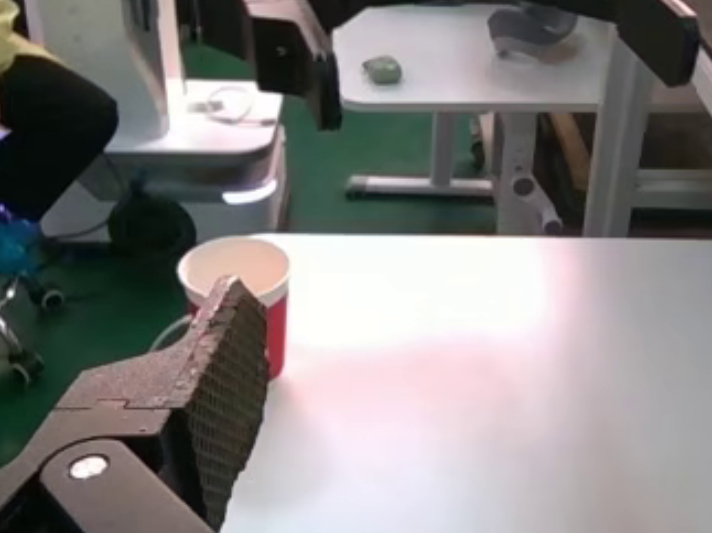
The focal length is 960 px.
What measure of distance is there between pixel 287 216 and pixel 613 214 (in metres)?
1.316

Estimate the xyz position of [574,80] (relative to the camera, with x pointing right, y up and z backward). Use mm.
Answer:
(300, 255, -1285)

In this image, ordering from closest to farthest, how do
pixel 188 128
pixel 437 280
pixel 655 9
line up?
pixel 655 9 < pixel 437 280 < pixel 188 128

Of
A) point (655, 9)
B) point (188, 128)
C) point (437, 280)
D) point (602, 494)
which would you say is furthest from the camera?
point (188, 128)

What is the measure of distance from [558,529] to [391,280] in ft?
1.021

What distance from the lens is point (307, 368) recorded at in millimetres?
772

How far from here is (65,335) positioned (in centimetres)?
201.5

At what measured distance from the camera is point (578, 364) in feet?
2.452

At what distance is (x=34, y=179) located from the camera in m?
1.822

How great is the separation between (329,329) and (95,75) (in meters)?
1.400

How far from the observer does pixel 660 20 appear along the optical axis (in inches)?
10.05

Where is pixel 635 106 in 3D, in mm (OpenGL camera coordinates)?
(324, 185, -1077)

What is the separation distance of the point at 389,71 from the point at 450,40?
0.148 meters

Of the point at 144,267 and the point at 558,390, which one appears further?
the point at 144,267

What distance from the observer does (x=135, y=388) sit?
12.1 cm

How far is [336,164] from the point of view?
259.4 cm

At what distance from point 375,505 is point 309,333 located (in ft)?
0.651

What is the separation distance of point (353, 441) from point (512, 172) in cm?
82.7

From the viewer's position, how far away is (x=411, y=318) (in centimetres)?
81.6

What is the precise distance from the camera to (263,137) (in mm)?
2104

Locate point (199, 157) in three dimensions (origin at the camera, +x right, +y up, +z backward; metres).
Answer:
(-0.319, 0.230, -2.093)

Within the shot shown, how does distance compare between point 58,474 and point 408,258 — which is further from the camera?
point 408,258

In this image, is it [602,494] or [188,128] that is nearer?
[602,494]
